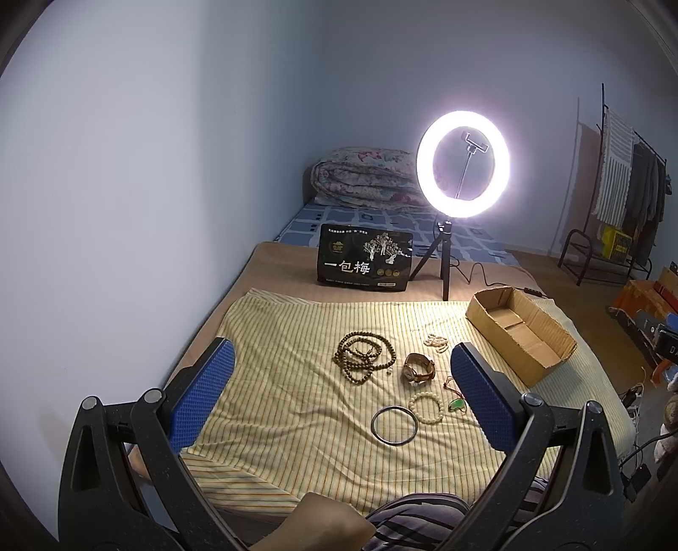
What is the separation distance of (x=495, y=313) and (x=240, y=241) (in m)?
0.705

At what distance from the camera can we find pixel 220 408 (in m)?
0.329

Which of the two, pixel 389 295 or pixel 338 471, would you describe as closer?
pixel 338 471

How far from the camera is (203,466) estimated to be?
23.6cm

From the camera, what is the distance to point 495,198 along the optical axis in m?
0.569

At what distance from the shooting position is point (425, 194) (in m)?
0.552

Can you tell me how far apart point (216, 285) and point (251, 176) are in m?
0.329

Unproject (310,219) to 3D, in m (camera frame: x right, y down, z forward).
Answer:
(-0.131, -0.220, 1.177)

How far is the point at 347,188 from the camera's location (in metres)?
1.343

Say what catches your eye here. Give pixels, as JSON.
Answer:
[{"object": "pale bead bracelet", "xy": [428, 408]}]

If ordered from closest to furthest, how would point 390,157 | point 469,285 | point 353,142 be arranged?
point 469,285 < point 390,157 < point 353,142

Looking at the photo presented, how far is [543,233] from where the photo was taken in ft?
5.885

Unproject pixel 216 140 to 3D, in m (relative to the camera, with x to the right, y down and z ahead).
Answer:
(-0.267, -0.277, 0.473)

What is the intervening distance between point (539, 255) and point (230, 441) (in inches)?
99.58

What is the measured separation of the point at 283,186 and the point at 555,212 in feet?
7.363

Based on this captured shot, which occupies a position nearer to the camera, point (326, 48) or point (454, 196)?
point (454, 196)

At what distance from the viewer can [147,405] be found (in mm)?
57

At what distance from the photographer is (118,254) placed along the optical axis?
262 millimetres
